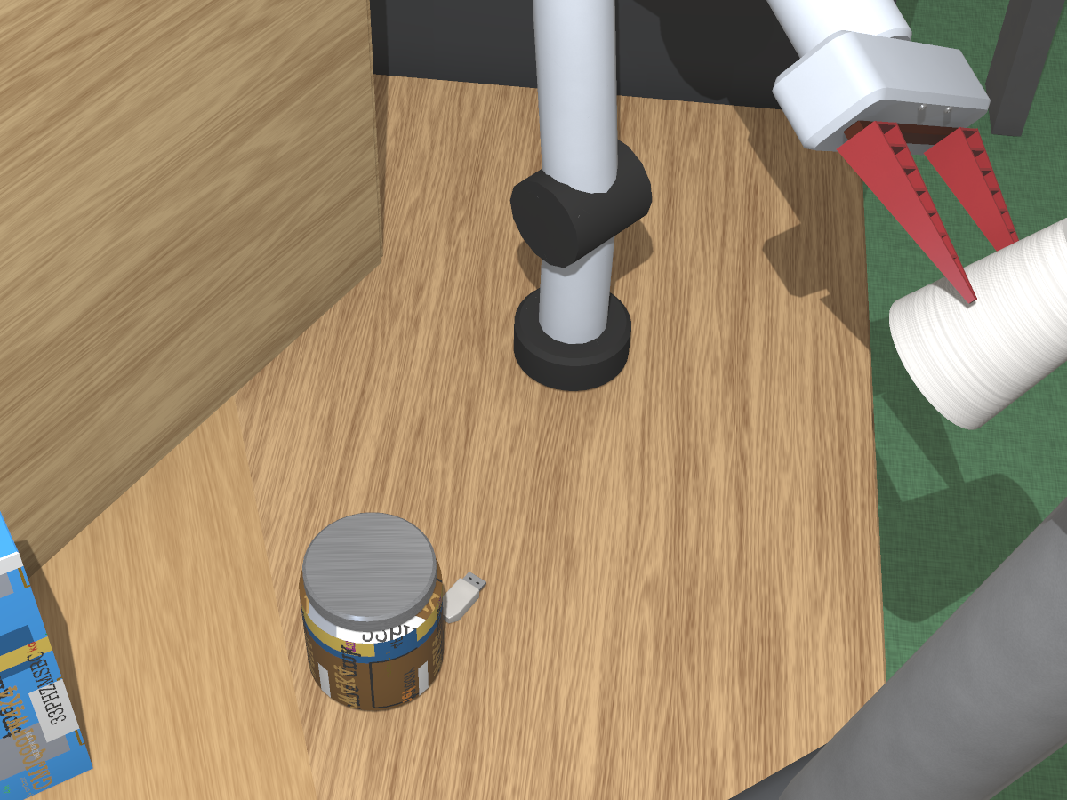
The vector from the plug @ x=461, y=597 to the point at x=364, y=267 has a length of 0.32m.
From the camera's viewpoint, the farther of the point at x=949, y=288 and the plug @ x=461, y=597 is the plug @ x=461, y=597.
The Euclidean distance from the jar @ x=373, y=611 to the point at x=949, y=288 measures 0.37m.
